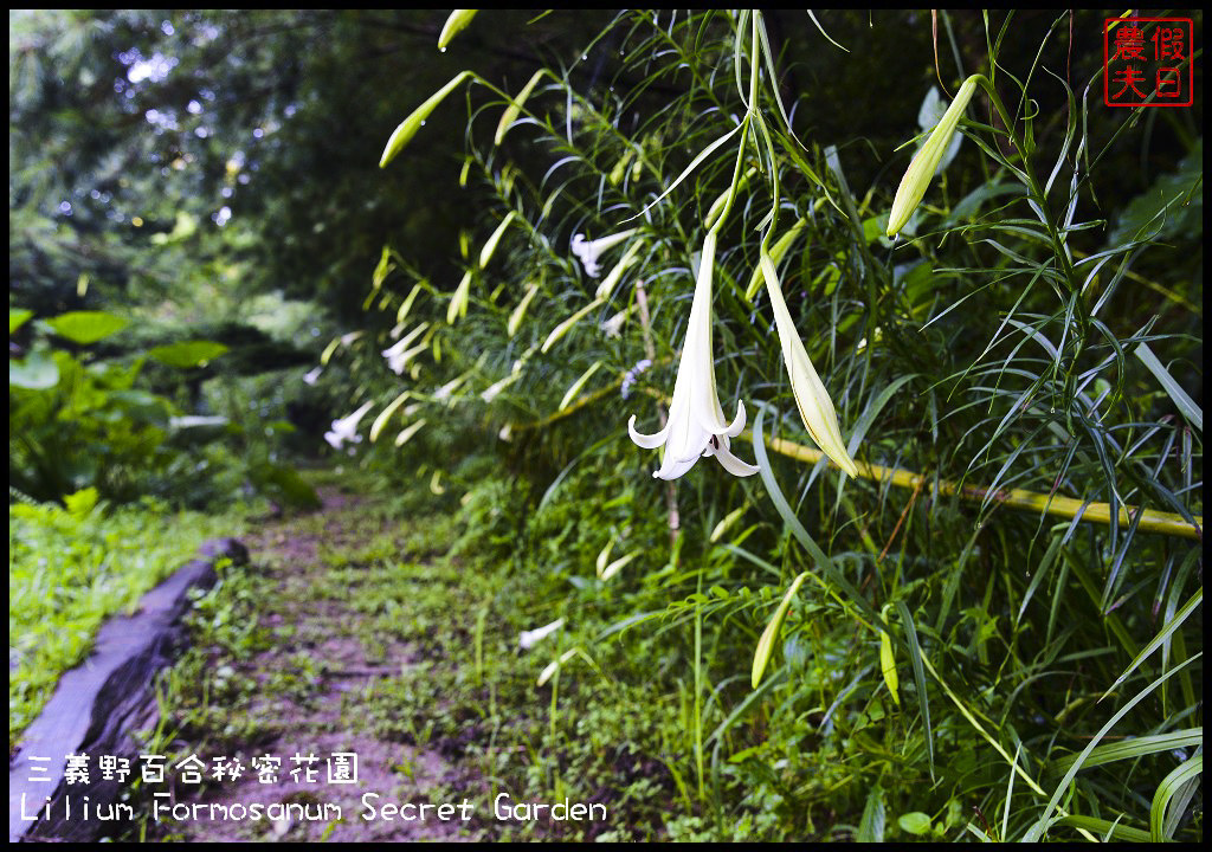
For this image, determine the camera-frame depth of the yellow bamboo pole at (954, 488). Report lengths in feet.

3.0 ft

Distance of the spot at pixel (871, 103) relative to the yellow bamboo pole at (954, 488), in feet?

4.9 ft

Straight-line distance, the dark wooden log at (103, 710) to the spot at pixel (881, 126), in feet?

6.6 ft

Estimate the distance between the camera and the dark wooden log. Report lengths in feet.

4.7 ft

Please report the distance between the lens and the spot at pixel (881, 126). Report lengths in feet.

7.0 ft

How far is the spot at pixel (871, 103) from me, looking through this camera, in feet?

6.9 ft

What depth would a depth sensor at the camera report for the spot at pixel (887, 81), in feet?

6.9 ft

